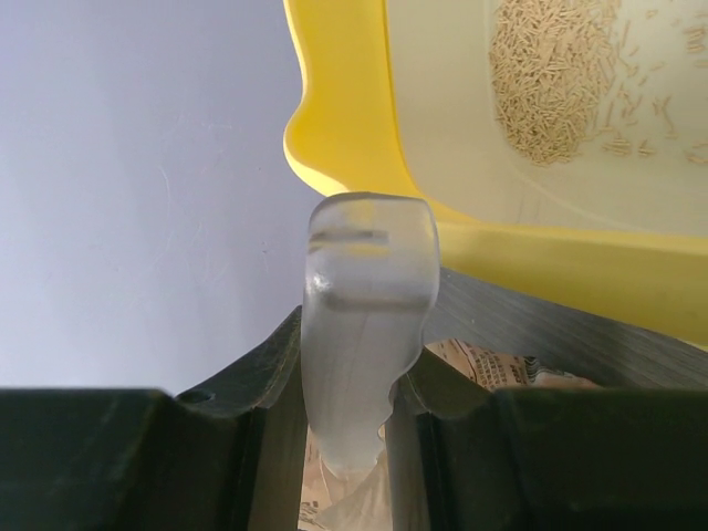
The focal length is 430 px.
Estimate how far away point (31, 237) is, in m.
0.61
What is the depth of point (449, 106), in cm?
29.9
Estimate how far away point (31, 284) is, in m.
0.63
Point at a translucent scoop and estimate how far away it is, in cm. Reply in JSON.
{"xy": [372, 270], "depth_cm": 8.7}
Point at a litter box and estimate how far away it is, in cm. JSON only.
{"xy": [406, 96], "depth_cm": 29.3}
